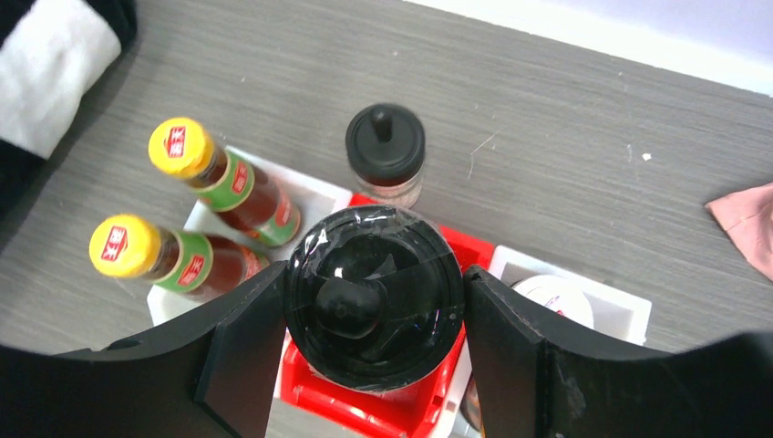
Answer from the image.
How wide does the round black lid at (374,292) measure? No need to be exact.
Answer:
0.06 metres
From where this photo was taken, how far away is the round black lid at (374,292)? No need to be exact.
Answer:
0.13 metres
